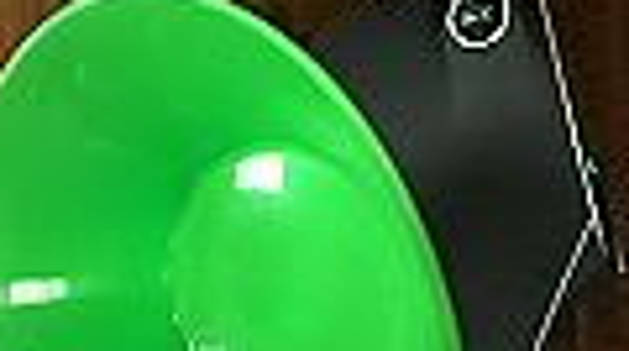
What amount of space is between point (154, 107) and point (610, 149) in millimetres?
635

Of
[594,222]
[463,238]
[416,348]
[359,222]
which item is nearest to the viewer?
[416,348]

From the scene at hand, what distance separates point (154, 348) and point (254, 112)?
100mm

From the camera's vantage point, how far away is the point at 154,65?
0.503ft

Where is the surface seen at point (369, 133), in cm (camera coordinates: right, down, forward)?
(1.3, -1.0, 10.8)

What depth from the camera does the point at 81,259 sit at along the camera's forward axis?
0.18m

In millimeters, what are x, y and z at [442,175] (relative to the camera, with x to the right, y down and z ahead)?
(119, 0, 431)

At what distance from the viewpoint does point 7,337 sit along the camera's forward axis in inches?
6.59

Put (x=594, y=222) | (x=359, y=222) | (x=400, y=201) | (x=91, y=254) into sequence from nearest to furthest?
(x=400, y=201) < (x=359, y=222) < (x=91, y=254) < (x=594, y=222)

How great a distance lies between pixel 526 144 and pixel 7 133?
36.5 cm

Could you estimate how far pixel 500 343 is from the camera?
396 millimetres

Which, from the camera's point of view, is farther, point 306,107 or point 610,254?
point 610,254

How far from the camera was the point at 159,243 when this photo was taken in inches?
7.76

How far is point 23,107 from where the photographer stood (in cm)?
16.0

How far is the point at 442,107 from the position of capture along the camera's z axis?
0.43 meters

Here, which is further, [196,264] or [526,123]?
[526,123]

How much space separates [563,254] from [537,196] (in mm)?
52

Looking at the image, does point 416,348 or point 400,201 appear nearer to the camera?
point 400,201

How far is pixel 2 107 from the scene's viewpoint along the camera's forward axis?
15.8cm

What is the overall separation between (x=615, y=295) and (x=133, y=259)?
2.168 ft

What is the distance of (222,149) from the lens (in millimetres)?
182

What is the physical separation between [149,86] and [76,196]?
0.167 ft

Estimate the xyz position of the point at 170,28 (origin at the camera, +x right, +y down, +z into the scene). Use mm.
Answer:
(-40, -42, 139)
